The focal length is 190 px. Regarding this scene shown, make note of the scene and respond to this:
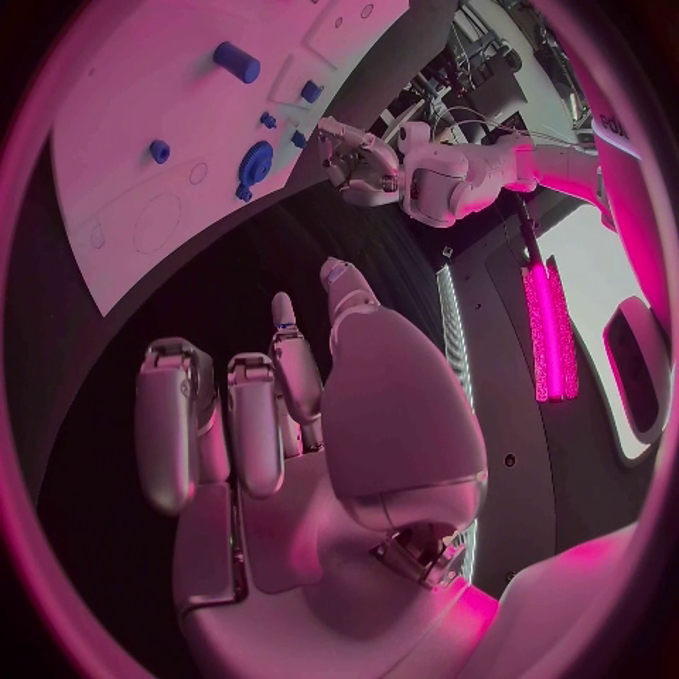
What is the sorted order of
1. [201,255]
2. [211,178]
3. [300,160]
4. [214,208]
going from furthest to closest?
[300,160], [201,255], [214,208], [211,178]

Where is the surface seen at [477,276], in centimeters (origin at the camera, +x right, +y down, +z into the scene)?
(169.6, -59.6, 184.4)

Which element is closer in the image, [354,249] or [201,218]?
[201,218]

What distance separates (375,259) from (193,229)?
1322mm

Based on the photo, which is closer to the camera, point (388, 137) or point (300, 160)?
point (300, 160)

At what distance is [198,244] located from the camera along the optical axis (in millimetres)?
258

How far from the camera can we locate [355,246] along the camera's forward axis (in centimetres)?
121.4

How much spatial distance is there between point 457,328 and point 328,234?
1.562 metres

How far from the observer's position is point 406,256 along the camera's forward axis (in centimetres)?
195.8

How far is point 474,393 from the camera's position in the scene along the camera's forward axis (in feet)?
4.139

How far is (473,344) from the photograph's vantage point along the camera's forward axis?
150.1 cm

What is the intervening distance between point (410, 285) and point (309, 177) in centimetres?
148.4

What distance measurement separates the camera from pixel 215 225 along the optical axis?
0.271 m

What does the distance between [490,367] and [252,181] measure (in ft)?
5.849

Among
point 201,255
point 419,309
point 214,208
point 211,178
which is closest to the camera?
point 211,178

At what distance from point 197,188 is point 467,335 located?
6.746 ft

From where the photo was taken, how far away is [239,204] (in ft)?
0.893

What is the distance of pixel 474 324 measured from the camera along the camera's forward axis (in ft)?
5.233

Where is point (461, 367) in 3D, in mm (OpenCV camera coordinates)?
(1153, 203, 1494)

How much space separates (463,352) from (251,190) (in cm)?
189.4

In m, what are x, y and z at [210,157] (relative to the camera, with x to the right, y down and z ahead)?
(-0.137, -0.160, 0.146)

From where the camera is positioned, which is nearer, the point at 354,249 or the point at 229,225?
the point at 229,225

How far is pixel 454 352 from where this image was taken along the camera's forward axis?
1.640 meters
